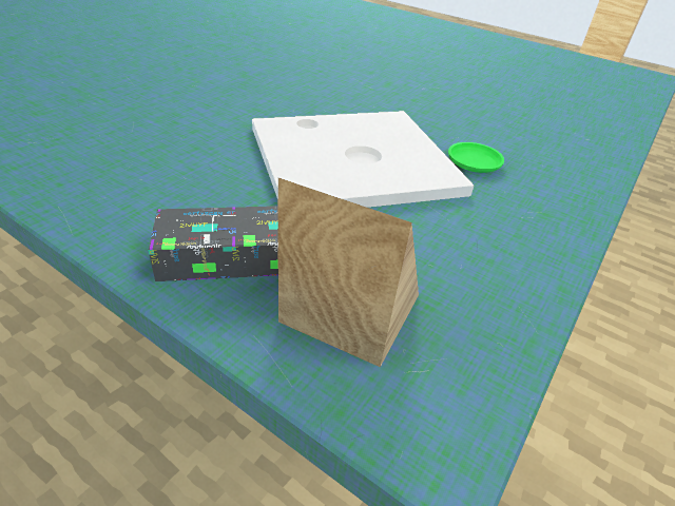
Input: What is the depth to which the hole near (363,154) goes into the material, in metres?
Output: 0.007
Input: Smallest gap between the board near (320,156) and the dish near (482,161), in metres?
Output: 0.008
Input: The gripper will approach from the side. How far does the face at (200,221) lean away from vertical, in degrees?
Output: 90
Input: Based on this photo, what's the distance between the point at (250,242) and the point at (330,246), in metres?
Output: 0.091
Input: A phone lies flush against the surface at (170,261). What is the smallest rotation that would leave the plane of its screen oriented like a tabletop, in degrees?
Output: 90
